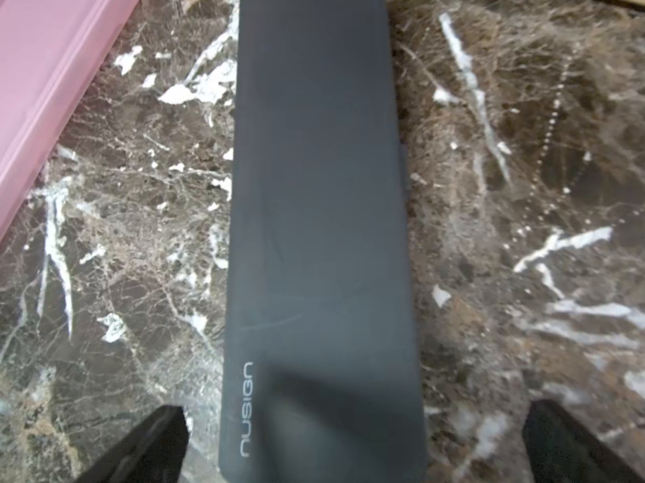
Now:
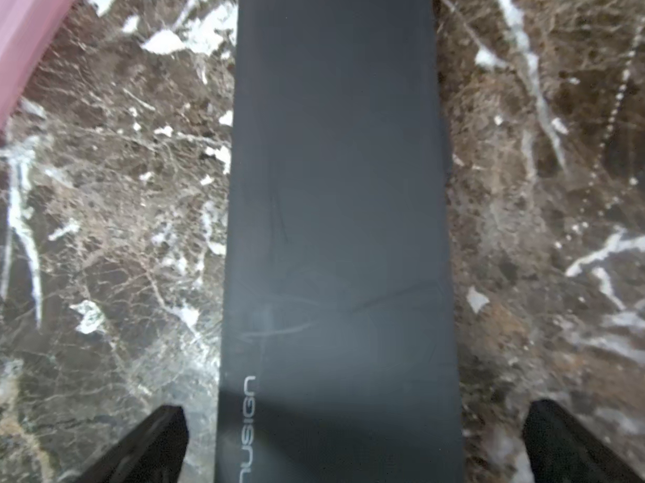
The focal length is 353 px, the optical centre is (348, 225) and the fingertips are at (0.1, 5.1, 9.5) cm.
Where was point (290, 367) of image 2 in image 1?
[280, 352]
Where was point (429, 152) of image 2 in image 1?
[390, 174]
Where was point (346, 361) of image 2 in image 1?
[326, 346]
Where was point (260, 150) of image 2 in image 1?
[255, 179]
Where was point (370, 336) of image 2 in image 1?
[344, 324]
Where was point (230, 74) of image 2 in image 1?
[232, 117]
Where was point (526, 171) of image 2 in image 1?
[478, 186]
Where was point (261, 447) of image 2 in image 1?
[257, 422]
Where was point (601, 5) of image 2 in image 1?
[534, 48]
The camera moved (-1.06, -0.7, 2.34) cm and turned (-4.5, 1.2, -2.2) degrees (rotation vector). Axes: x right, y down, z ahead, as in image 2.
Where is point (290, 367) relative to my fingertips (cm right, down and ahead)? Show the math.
Match in image 1: (280, 352)
Lens distortion: small
Corrected for the turn = (280, 352) rotated by (4.5, -1.2, 2.2) degrees = (270, 319)
Shift in y = 319 − 367 = -48 px
Pixels from centre = 319 − 225 = 94 px
Depth = (focal length × move down − pixels from centre × move ahead) ÷ shift = (353 × (-0.7) − 94 × 2.34) ÷ (-48) = (-247.1 − 219.96) ÷ (-48) = -467.06 ÷ (-48) = 9.7 cm
Right of the camera ≈ -1.6 cm
Down from the camera ≈ 3.6 cm
From the fingertips = (right, down, depth) − fingertips = (-1.6, 3.6, 9.7) − (0.1, 5.1, 9.5) = (-1.7, -1.5, 0.2) cm
If I closed now, would that point be between the fingertips? maybe
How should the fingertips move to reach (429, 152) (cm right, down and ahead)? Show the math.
Match in image 1: (390, 174)
Lens distortion: small
Corrected for the turn = (390, 174) rotated by (4.5, -1.2, 2.2) degrees = (386, 147)
Shift in x = 386 − 429 = -43 px
Pixels from centre = 386 − 348 = 38 px
Depth = (focal length × move right − pixels from centre × move ahead) ÷ shift = (353 × (-1.06) − 38 × 2.34) ÷ (-43) = (-374.18 − 88.92) ÷ (-43) = -463.1 ÷ (-43) = 10.8 cm
Right of the camera = (x − centre x) × depth ÷ focal length = (429 − 348) × 10.8 ÷ 353 = 2.5 cm
Down from the camera = (y − centre y) × depth ÷ focal length = (152 − 225) × 10.8 ÷ 353 = -2.2 cm
From the fingertips = (right, down, depth) − fingertips = (2.5, -2.2, 10.8) − (0.1, 5.1, 9.5) = (2.4, -7.3, 1.3) cm
If I closed now, would that point be between the fingertips? no
